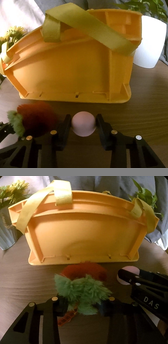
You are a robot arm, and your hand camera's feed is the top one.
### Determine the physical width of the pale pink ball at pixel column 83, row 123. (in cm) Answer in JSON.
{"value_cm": 3.1}

